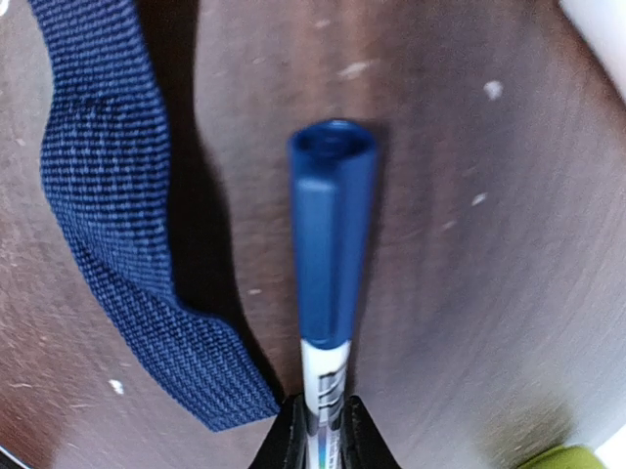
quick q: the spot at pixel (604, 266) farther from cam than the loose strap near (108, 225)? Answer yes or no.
Yes
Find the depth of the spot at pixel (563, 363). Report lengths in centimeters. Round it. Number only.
10
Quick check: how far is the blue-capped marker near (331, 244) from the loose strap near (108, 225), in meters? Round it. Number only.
0.04
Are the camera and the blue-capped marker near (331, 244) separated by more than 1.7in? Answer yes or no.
Yes
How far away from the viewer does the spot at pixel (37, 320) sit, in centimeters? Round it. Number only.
7
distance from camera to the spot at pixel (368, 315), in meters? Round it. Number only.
0.07
